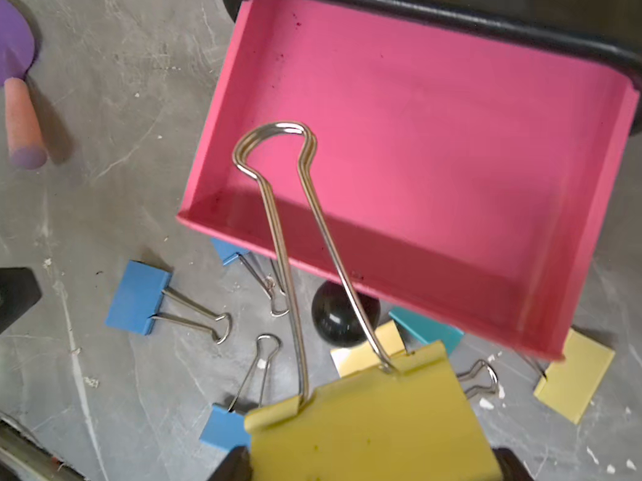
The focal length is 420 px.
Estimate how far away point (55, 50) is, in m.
0.42
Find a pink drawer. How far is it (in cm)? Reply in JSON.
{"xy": [472, 133], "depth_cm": 19.7}
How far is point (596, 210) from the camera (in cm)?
15.7
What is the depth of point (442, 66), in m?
0.20
